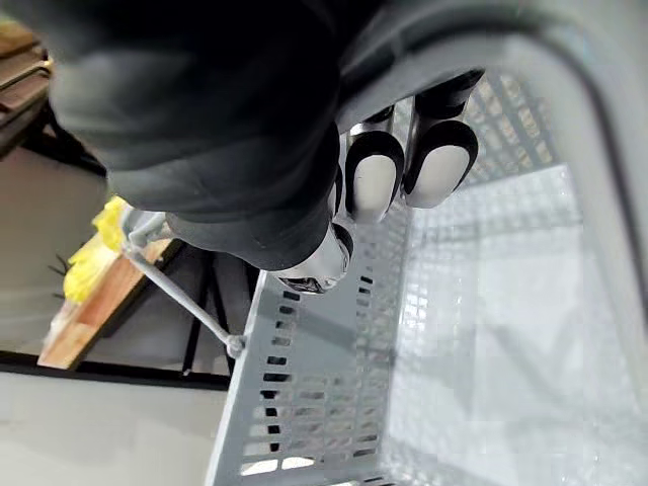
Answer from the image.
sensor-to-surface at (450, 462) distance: 0.279m
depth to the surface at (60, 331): 0.638m
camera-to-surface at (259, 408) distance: 0.249m
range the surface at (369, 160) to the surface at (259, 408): 0.228m
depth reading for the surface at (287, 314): 0.275m
